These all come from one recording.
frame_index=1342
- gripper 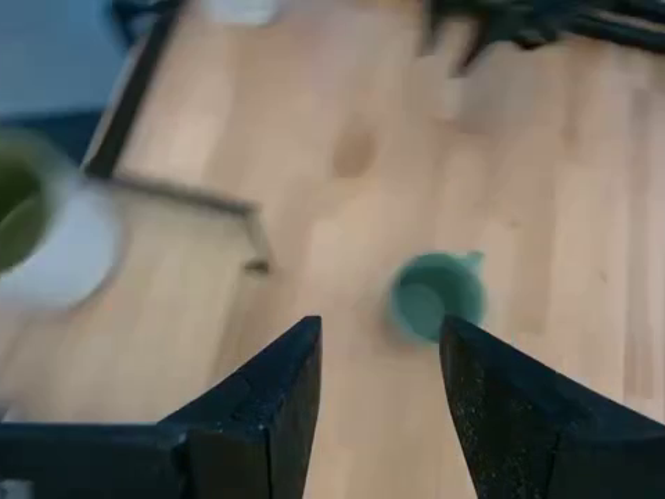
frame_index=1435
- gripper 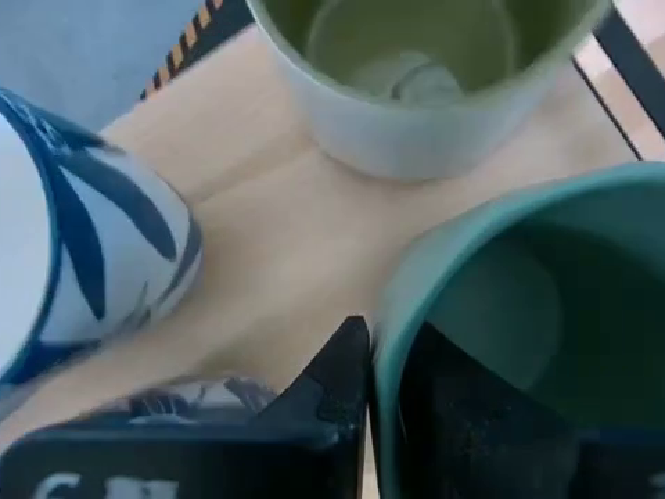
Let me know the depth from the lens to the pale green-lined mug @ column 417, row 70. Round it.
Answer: 20 centimetres.
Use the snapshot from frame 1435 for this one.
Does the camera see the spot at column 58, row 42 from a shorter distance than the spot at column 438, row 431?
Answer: No.
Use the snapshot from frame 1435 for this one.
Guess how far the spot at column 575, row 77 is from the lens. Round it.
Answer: 19 centimetres.
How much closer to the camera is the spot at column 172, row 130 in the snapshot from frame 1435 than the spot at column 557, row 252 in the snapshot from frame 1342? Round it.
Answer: 33 centimetres.
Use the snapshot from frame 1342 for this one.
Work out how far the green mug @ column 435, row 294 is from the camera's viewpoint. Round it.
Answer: 51 centimetres.
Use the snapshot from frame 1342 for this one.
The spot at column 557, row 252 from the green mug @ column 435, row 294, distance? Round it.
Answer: 17 centimetres.
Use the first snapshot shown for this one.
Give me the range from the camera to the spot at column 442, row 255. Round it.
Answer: 43 centimetres.
